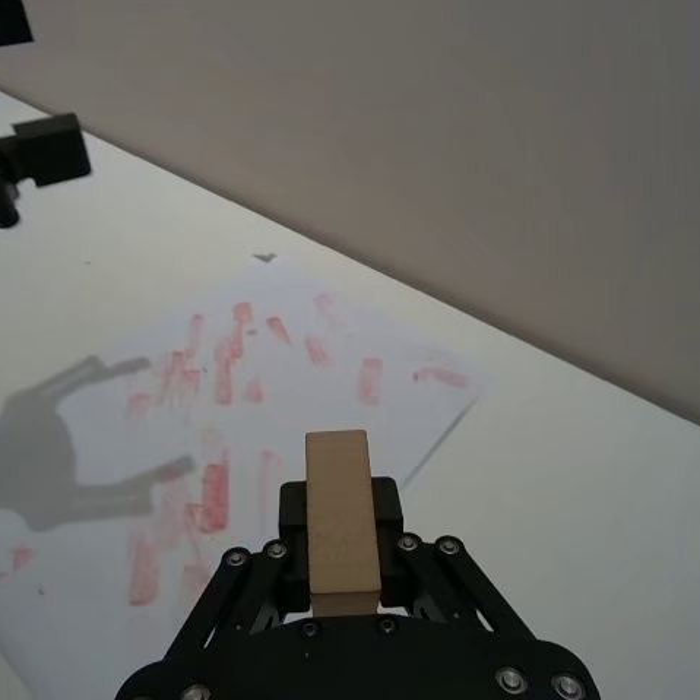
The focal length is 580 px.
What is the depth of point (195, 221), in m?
0.48
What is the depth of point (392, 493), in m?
0.16
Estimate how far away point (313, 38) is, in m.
0.39
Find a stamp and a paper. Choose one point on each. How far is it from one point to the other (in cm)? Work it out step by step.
Stamp: pixel (338, 513), depth ≈ 14.8 cm
Paper: pixel (418, 415), depth ≈ 35.5 cm
Gap in the image plane ≈ 5.5 cm
Depth gap = 35.5 - 14.8 = 20.7 cm
Total distance = √(gap in the image plane² + depth gap²) = √(5.5² + 20.7²) = 21.4 cm
